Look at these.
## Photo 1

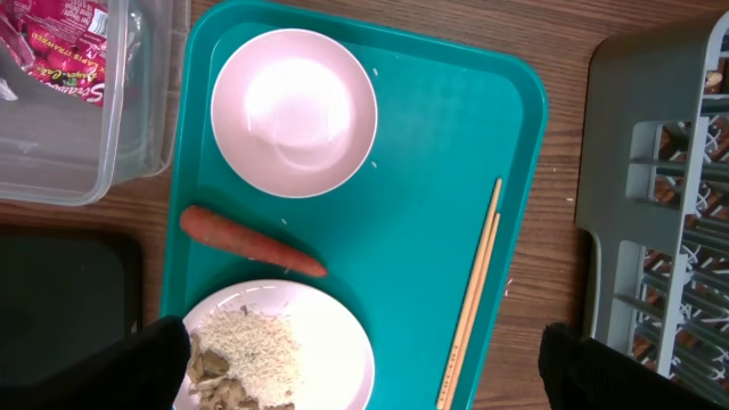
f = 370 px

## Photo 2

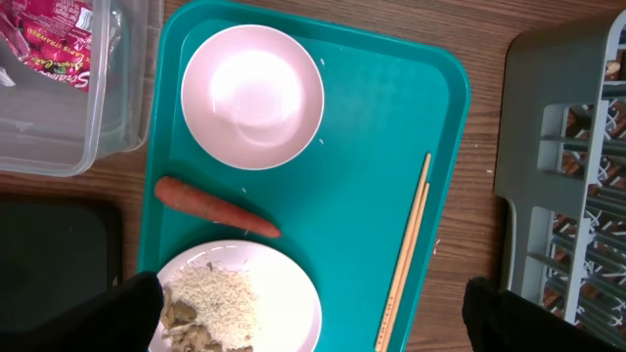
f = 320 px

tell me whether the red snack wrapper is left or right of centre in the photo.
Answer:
left
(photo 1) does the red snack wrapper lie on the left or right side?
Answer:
left
